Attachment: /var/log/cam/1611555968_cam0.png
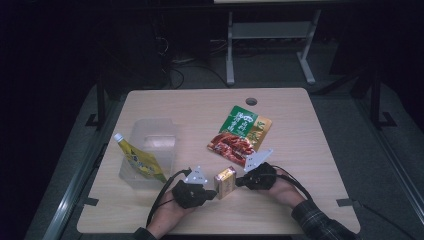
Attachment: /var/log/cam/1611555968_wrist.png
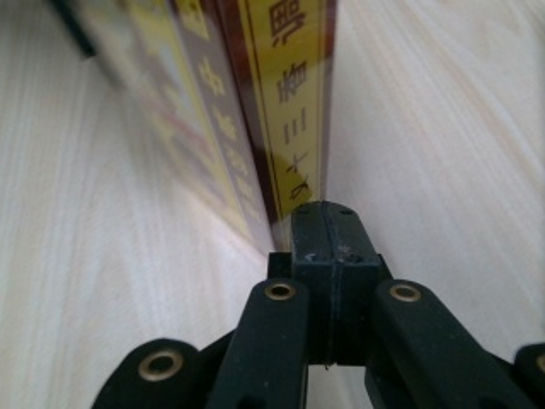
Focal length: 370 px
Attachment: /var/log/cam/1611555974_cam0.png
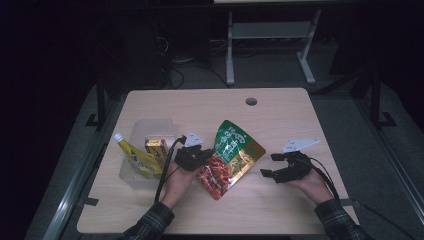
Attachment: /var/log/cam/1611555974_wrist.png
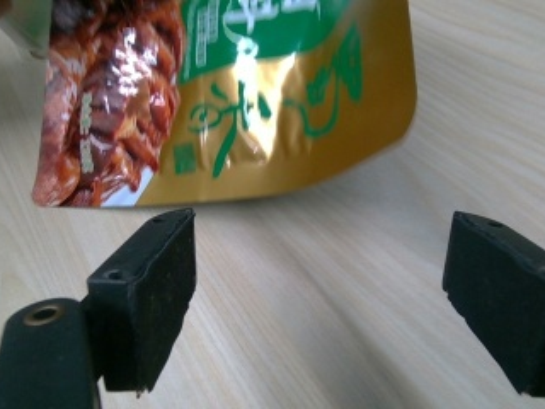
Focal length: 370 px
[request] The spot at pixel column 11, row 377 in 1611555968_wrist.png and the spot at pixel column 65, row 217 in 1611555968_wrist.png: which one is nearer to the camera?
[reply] spot at pixel column 11, row 377 in 1611555968_wrist.png
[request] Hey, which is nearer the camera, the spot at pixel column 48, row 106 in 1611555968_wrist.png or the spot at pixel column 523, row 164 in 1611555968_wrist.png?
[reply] spot at pixel column 523, row 164 in 1611555968_wrist.png
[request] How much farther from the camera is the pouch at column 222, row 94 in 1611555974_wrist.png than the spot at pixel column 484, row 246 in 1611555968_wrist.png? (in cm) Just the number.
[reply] 4.7
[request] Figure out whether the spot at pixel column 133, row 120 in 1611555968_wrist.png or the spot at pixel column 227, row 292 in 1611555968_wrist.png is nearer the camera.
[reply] spot at pixel column 227, row 292 in 1611555968_wrist.png
